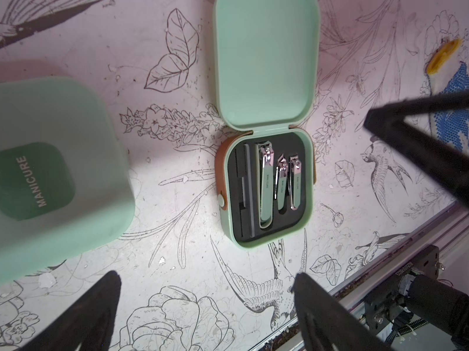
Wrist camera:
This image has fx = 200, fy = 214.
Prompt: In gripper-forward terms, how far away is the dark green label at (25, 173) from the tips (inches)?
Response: 1.7 inches.

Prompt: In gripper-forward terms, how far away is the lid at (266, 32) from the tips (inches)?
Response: 6.6 inches.

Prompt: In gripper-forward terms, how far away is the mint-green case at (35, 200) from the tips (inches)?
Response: 1.6 inches.

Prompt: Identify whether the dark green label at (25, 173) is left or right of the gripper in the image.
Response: Left.

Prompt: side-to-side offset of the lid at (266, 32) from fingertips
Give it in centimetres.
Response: Right: 5.6 centimetres.

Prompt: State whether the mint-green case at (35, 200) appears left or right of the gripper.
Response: Left.

